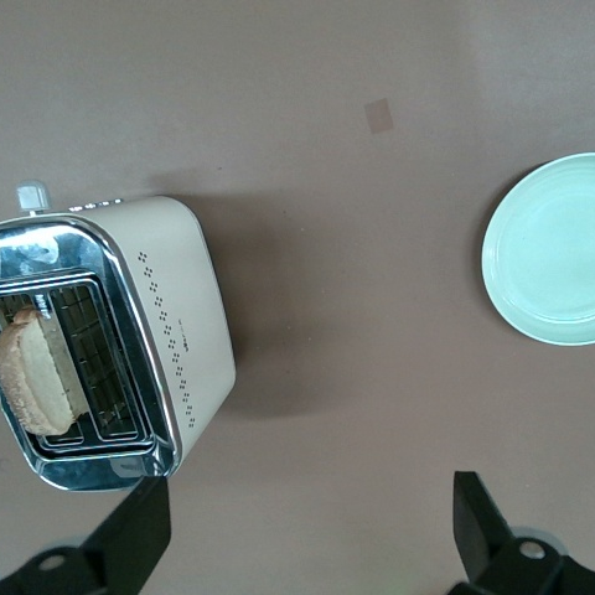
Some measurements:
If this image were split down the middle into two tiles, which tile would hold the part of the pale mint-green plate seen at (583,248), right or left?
Right
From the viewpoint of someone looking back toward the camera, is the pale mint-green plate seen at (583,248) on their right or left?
Left
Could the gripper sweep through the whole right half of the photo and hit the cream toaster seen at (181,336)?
No
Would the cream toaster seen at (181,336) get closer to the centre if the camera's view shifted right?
No
